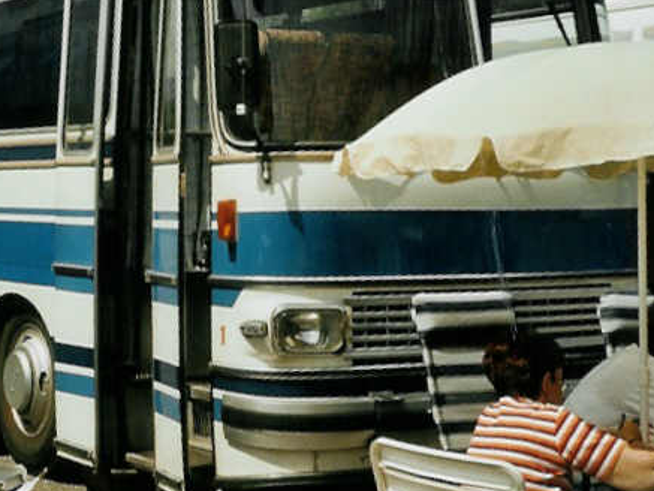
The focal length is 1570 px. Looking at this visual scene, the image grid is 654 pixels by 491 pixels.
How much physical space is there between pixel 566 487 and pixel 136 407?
3.56 m

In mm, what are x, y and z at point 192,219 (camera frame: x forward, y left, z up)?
(7361, 633, 123)

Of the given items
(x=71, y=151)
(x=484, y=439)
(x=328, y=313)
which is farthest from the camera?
(x=71, y=151)

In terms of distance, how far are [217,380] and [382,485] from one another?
2.40m

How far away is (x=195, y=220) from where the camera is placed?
7354mm

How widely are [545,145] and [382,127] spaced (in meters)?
0.78

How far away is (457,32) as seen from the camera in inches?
296

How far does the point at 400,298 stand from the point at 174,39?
168 cm

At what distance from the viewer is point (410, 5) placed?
24.4ft

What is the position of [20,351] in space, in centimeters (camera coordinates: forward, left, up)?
(901, 178, -61)

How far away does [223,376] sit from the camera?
23.4 ft

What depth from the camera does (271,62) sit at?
7.07m

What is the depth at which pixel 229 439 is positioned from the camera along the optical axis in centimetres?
711

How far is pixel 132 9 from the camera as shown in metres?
7.99

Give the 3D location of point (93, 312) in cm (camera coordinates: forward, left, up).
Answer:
(792, 118, -34)

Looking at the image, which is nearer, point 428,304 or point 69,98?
point 428,304

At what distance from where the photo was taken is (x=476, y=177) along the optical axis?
681 centimetres

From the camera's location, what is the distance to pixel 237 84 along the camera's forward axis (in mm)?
6964

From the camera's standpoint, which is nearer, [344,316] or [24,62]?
[344,316]

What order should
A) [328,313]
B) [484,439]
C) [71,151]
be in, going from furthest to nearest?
[71,151] → [328,313] → [484,439]

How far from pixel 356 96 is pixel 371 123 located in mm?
142

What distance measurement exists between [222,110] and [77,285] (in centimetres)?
156

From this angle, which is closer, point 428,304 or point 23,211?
point 428,304
